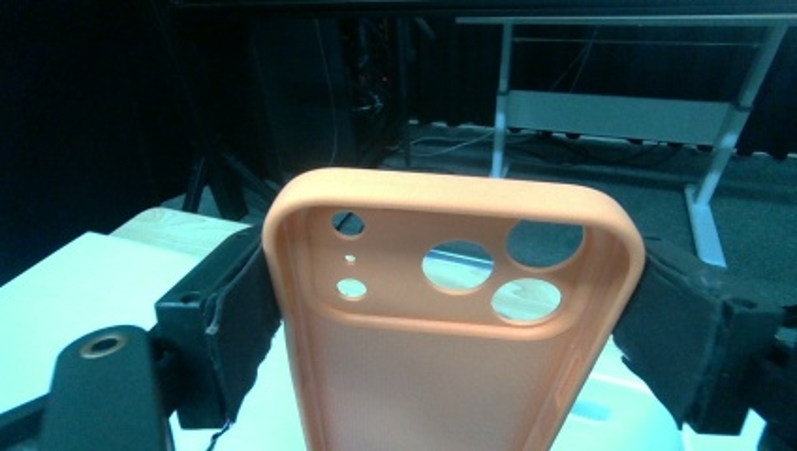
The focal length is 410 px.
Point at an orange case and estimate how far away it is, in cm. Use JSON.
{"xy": [427, 374], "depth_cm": 10.1}
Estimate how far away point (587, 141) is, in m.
1.987
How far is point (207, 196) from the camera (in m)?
1.651
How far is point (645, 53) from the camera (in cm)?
156.8
